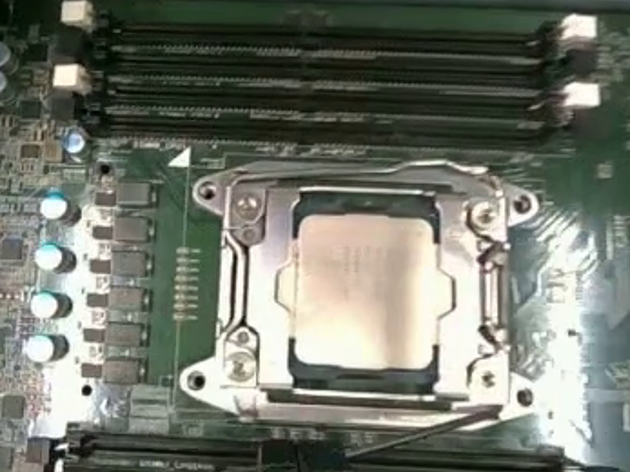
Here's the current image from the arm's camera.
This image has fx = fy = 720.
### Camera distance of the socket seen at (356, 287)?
0.211m.

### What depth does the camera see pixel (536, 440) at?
0.216m.

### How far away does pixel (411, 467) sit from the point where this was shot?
0.211m.

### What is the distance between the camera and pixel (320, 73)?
0.223m.

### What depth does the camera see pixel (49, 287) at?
0.214m.

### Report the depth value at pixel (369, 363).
0.208m.

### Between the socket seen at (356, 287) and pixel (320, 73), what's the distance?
0.067m.

